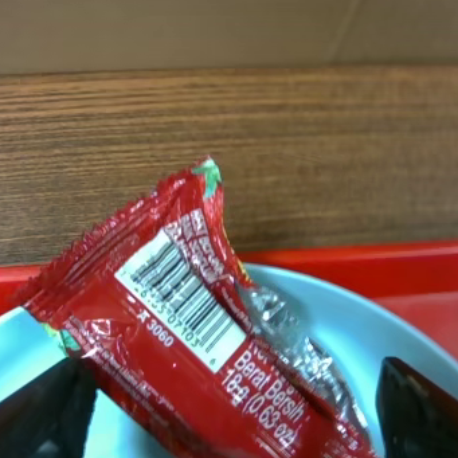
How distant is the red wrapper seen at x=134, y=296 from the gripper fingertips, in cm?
2.8

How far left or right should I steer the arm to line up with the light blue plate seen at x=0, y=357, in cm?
left: 5.8

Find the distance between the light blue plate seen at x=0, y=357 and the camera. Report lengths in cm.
10.8

